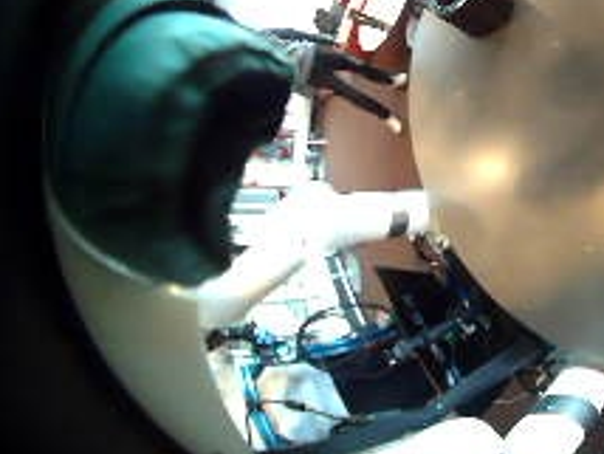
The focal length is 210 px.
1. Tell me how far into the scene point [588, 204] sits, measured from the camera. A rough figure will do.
8 centimetres
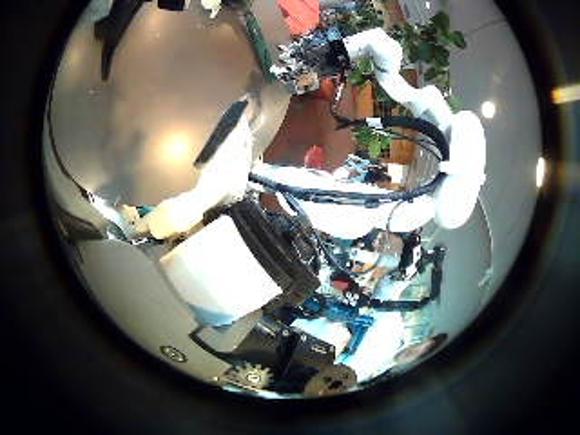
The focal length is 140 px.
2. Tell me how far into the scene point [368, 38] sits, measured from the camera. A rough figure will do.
28 centimetres
